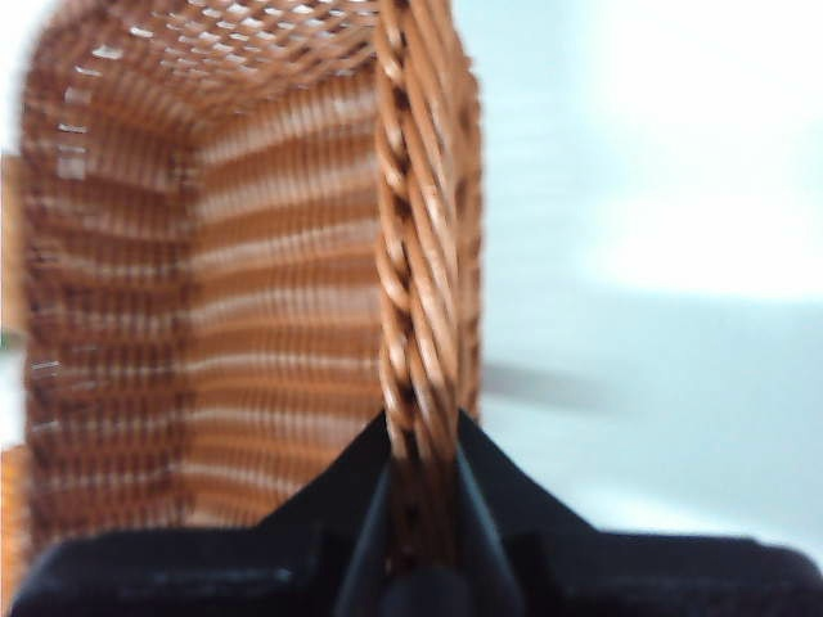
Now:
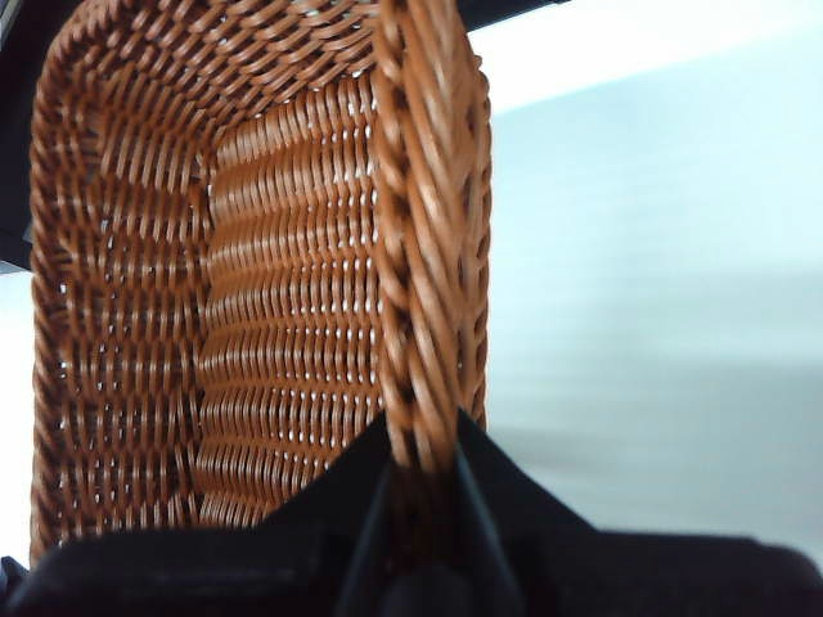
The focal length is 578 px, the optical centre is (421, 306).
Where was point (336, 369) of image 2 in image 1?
moved
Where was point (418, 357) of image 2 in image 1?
moved
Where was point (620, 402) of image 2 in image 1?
hidden
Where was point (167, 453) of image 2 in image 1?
moved
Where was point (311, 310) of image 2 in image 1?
moved
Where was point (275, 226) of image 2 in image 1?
moved
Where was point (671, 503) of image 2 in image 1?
hidden
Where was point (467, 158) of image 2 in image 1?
moved
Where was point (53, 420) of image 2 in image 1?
moved
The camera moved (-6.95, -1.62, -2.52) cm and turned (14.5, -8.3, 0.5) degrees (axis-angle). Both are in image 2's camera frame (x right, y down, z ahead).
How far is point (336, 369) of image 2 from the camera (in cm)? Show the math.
In image 1: it moved, so can't triangulate
Depth ≈ 20.4 cm
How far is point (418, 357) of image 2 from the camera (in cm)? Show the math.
In image 1: it moved, so can't triangulate
Depth ≈ 10.6 cm
